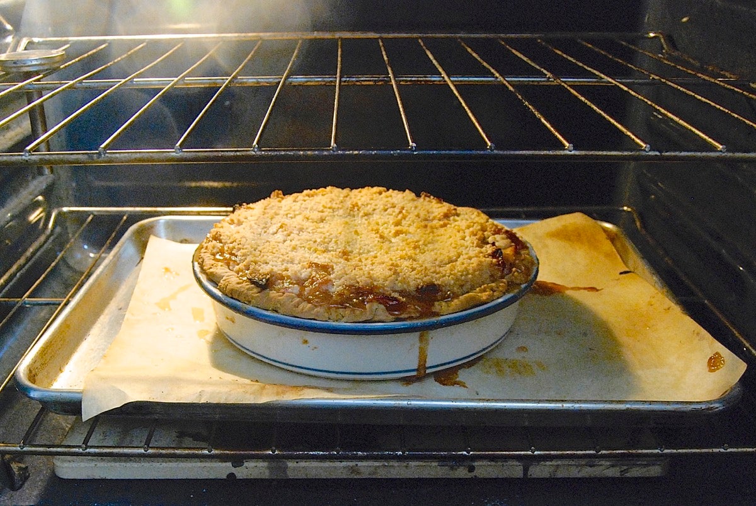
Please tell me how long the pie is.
Estimated 0.222 m.

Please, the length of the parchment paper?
0.429 m, roughly.

